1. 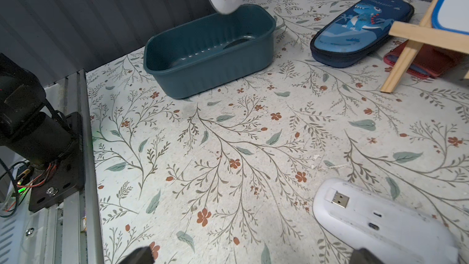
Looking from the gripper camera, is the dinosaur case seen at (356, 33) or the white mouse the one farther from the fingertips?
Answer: dinosaur case
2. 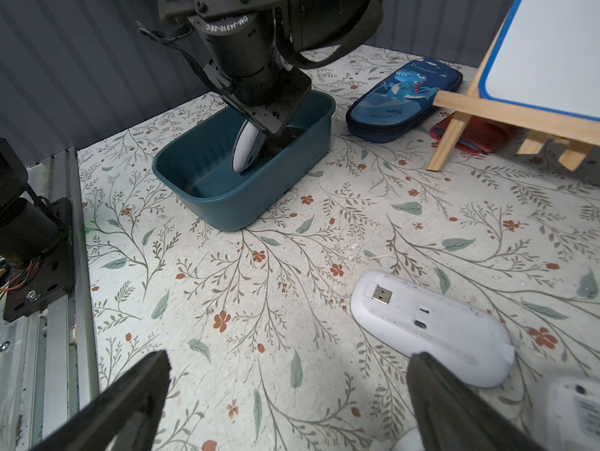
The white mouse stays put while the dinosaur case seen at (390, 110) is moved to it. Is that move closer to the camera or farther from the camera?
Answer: closer
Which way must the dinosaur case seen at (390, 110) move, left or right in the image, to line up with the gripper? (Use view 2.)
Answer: left
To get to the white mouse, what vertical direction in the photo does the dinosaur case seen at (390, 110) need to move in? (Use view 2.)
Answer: down
